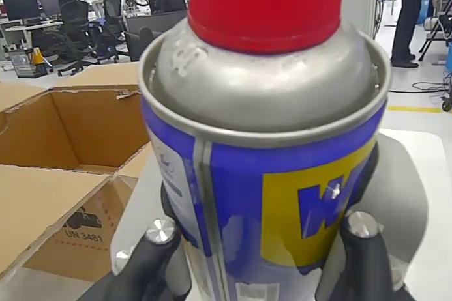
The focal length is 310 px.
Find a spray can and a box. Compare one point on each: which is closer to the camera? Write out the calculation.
Spray can: pixel (264, 98), depth ≈ 6.5 cm
Box: pixel (3, 176), depth ≈ 27.5 cm
Comparison: 6.5 < 27.5
Answer: spray can
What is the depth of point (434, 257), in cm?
34.9
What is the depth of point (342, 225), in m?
0.09
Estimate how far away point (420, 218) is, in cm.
8.7
